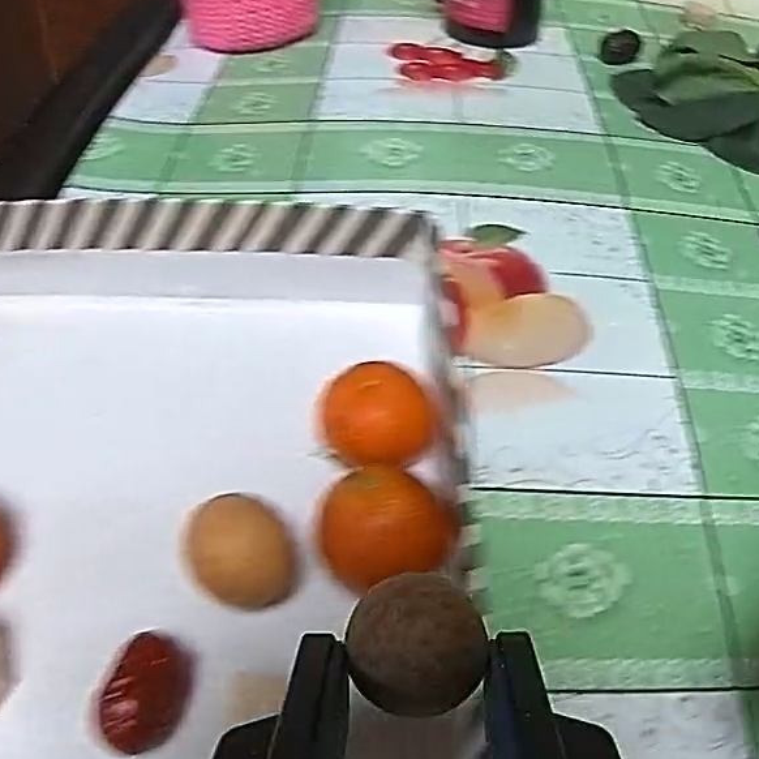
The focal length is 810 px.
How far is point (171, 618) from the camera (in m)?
0.185
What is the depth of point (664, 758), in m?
0.172
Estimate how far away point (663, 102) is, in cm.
35.8
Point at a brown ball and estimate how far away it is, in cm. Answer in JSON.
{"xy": [419, 644], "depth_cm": 11.3}
